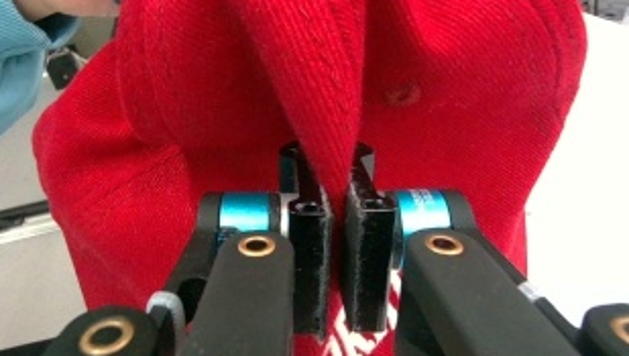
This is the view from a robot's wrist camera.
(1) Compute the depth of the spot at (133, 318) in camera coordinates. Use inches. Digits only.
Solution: 2.2
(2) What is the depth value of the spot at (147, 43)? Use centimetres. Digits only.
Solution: 8.7
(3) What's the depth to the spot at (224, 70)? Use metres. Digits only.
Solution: 0.101
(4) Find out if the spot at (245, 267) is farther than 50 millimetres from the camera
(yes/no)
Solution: yes
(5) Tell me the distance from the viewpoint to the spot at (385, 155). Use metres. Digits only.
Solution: 0.125
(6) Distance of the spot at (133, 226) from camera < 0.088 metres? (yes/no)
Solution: no
